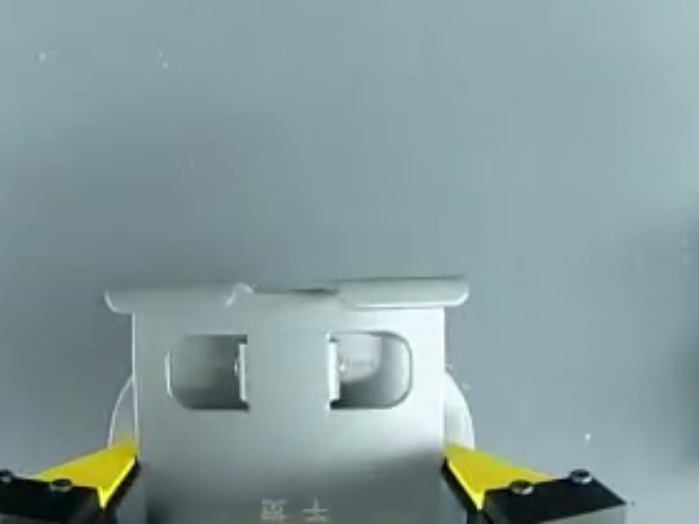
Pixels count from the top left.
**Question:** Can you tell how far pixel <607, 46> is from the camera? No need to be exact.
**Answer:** 241 millimetres

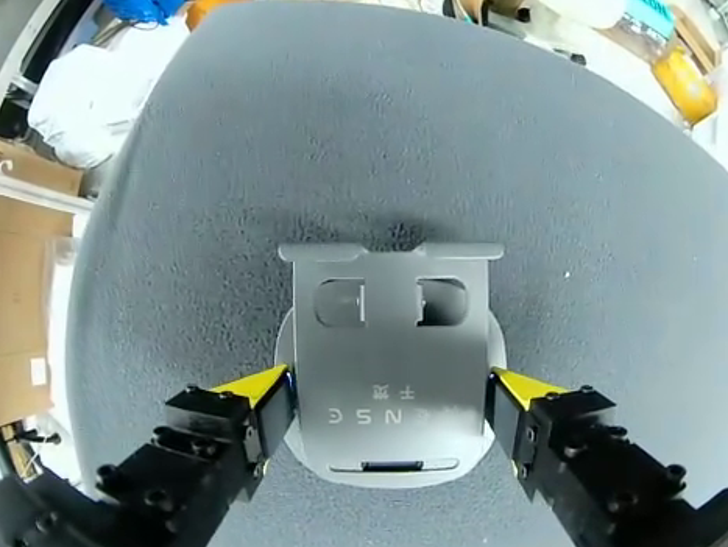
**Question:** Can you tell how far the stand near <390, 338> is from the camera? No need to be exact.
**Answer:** 95 millimetres

